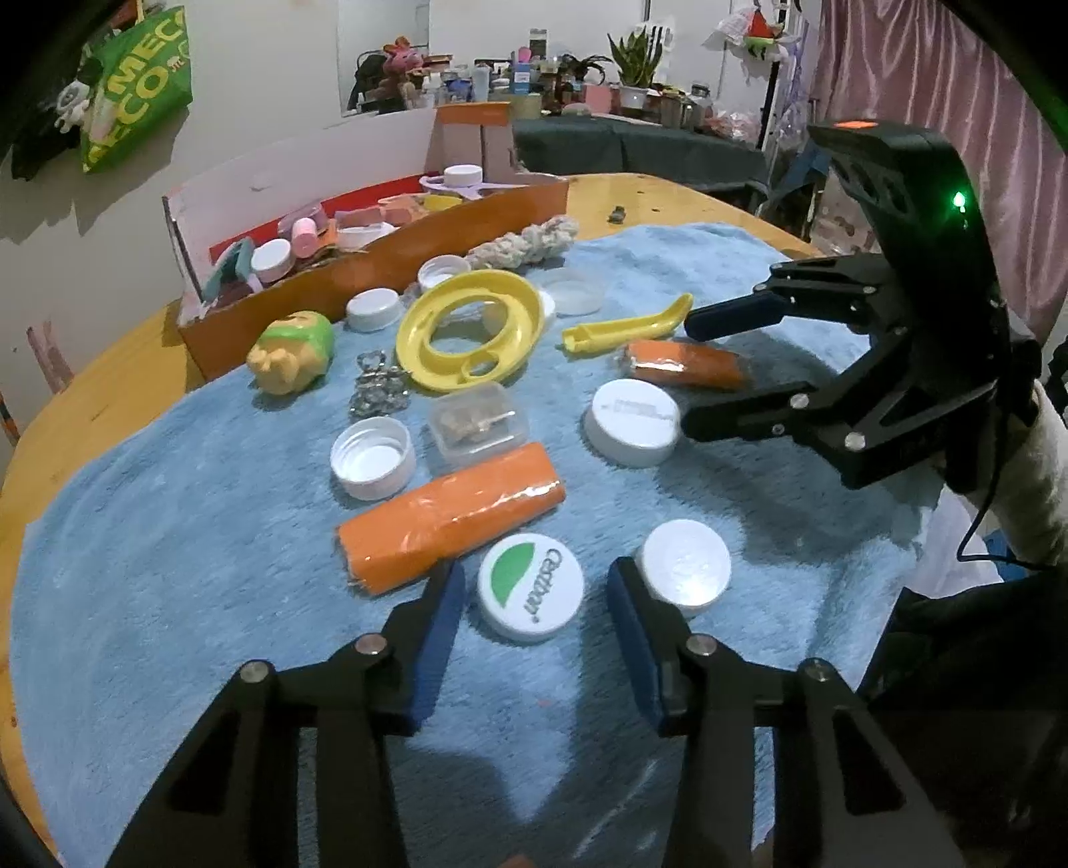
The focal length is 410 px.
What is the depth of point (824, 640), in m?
0.110
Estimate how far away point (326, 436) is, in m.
0.161
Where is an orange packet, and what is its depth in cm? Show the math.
Pixel: (468, 507)
Endpoints: (432, 480), (467, 552)
Size in the image = sqrt((467 - 432)**2 + (552 - 480)**2) = 80 px
Actual size ~ 2.7 cm
Distance from the camera = focal length * actual size / size in the image = 410 * 2.7 / 80 = 13.8 cm
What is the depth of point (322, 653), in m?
0.108
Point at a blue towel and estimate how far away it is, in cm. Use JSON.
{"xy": [187, 555], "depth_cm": 12.2}
